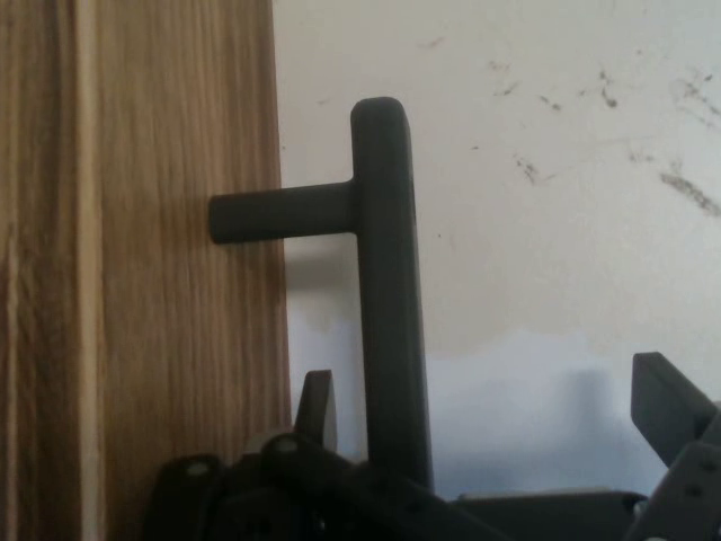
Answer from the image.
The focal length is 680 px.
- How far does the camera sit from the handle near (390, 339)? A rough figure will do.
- 16 cm
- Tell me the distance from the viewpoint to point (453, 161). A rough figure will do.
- 24 cm
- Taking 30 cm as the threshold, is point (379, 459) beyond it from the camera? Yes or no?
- No
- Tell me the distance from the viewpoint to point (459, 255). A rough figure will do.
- 24 cm
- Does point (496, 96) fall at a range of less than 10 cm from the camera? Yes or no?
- No
